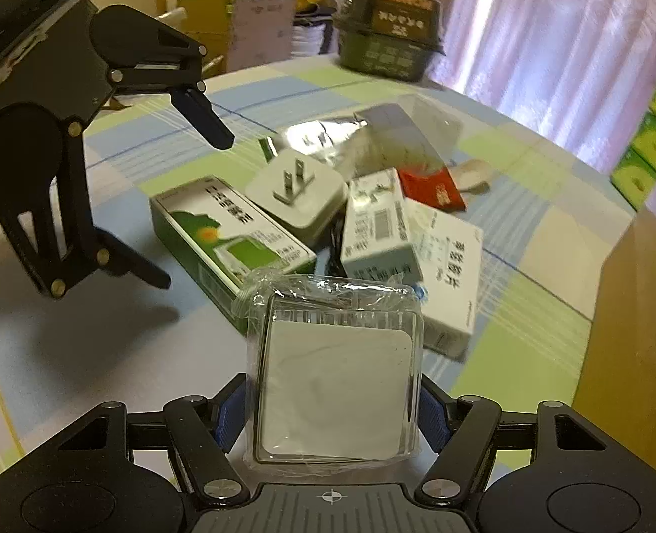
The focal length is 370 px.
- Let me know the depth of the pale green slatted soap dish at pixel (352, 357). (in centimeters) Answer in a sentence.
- I don't see any pale green slatted soap dish in this image.
- Do you have the plastic-wrapped square pack in sight? Reply YES or NO.
- YES.
- Let me check the distance from pixel (316, 20) to the table at pixel (83, 346). (in centimeters) Tell me briefly.
- I get 149.5 cm.
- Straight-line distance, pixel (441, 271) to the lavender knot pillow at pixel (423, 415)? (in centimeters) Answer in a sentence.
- I can't answer that: there isn't a lavender knot pillow in the photo.
